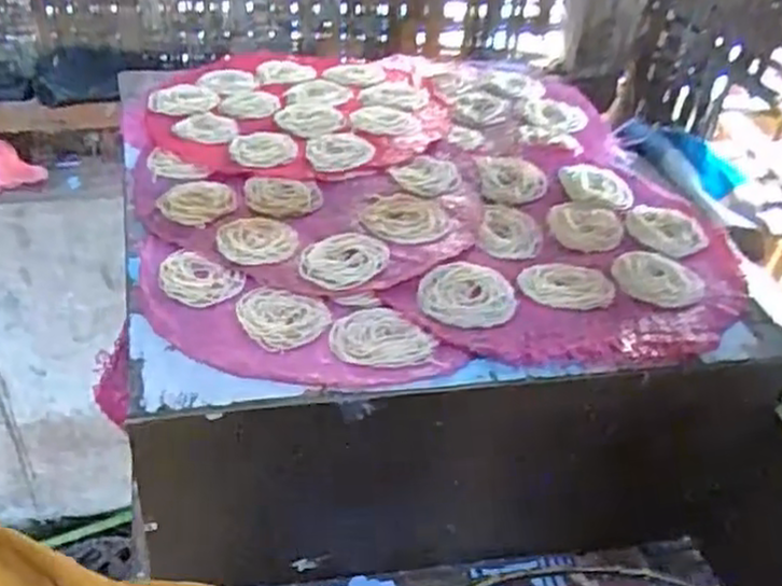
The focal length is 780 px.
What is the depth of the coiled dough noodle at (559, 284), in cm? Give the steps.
Edge pixels: (516, 279), (615, 295)
Physical size ~ 8.4 cm
Size in the image = sqrt((615 - 516)**2 + (295 - 279)**2) = 100 px
Distance from the camera = focal length * physical size / size in the image = 780 * 8.4 / 100 = 65.5 cm
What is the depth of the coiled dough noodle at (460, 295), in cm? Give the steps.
Edge pixels: (417, 285), (516, 307)
Physical size ~ 8.3 cm
Size in the image = sqrt((516 - 417)**2 + (307 - 285)**2) = 101 px
Distance from the camera = focal length * physical size / size in the image = 780 * 8.3 / 101 = 64.1 cm
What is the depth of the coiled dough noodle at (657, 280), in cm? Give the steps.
Edge pixels: (611, 265), (704, 296)
Physical size ~ 8.3 cm
Size in the image = sqrt((704 - 611)**2 + (296 - 265)**2) = 98 px
Distance from the camera = focal length * physical size / size in the image = 780 * 8.3 / 98 = 66.1 cm
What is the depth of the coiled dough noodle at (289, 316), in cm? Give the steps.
Edge pixels: (236, 303), (328, 329)
Physical size ~ 7.6 cm
Size in the image = sqrt((328 - 236)**2 + (329 - 303)**2) = 96 px
Distance from the camera = focal length * physical size / size in the image = 780 * 7.6 / 96 = 61.8 cm
